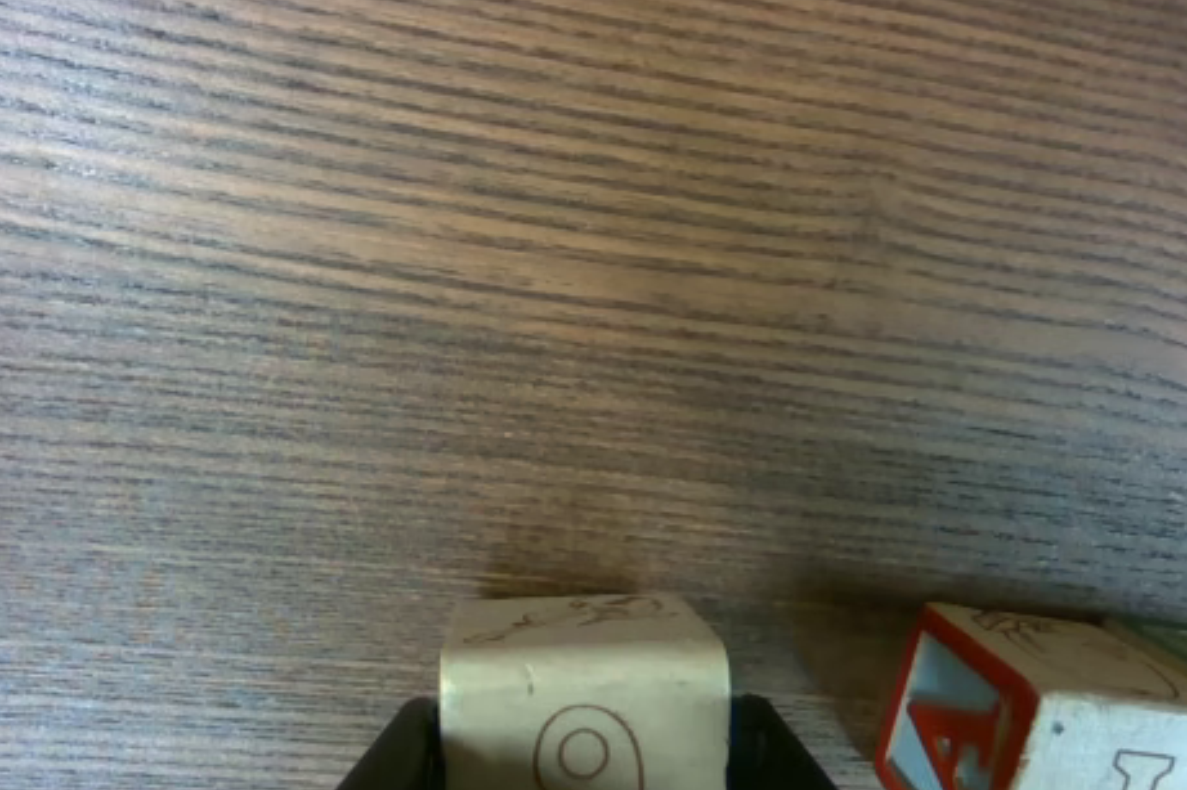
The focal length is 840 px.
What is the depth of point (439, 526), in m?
0.118
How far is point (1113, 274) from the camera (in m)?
0.121
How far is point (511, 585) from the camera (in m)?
0.120
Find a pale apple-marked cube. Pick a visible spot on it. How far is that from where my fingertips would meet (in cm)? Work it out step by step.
Where the fingertips would meet: at (583, 745), depth ≈ 9.5 cm
Pale apple-marked cube: at (583, 680), depth ≈ 8.5 cm
Forward = object depth - fingertip depth = 8.5 - 9.5 = -1.0 cm
Right of the fingertips ≈ 0.0 cm
Down from the fingertips ≈ -1.0 cm
Total distance = √(forward² + right² + down²) = √((-1.0)² + 0.0² + (-1.0)²) = 1.4 cm
